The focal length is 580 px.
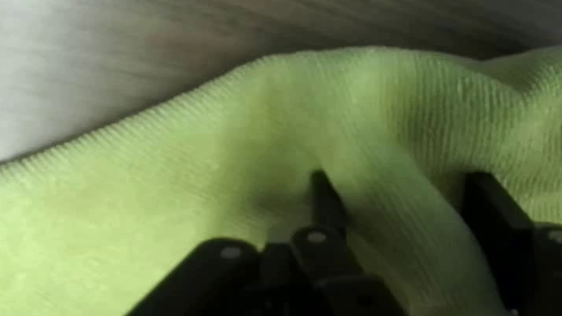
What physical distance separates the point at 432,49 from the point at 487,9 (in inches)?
0.90

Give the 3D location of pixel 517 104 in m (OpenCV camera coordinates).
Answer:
(0.066, -0.015, 0.159)

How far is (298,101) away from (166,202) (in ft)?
0.162

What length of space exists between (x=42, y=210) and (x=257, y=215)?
6.1cm

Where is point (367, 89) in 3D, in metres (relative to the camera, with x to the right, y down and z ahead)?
(0.024, -0.019, 0.160)

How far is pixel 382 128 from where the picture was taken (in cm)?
15.9

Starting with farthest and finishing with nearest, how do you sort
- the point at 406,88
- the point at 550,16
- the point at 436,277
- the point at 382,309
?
1. the point at 550,16
2. the point at 406,88
3. the point at 436,277
4. the point at 382,309

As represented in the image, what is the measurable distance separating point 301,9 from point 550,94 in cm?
7.8

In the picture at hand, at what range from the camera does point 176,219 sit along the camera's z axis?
173mm

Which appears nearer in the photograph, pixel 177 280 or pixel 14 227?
pixel 177 280

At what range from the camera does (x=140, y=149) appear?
167 millimetres

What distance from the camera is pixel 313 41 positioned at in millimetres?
180

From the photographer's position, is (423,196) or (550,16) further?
(550,16)

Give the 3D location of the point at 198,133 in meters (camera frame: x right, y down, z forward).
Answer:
(-0.024, -0.007, 0.167)

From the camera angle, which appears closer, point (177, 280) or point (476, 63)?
point (177, 280)

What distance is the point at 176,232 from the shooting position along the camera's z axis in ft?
0.573

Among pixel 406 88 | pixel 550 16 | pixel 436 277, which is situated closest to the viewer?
pixel 436 277

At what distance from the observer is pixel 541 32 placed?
192 millimetres

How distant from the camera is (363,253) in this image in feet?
0.492

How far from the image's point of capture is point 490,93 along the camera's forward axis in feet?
0.521

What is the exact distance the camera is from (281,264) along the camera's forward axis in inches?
4.93

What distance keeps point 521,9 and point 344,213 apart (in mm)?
99

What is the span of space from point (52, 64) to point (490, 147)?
0.422 feet
